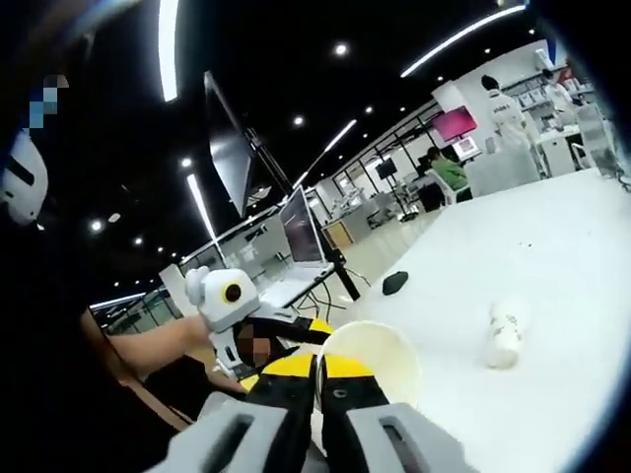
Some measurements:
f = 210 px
- What's the range from the camera to the spot at (x=413, y=115)? Answer in metres. Number only.
= 4.14
- The spot at (x=420, y=264) and the spot at (x=364, y=271): how much farther off is the second one? Answer in metres. Number only.
= 2.38
- Using depth, how far is the spot at (x=420, y=264) from the spot at (x=413, y=115)? Answer in metres. Number only.
= 5.53
- Distance of the spot at (x=227, y=117) from the lens? Answer in metres. Number only.
= 0.42
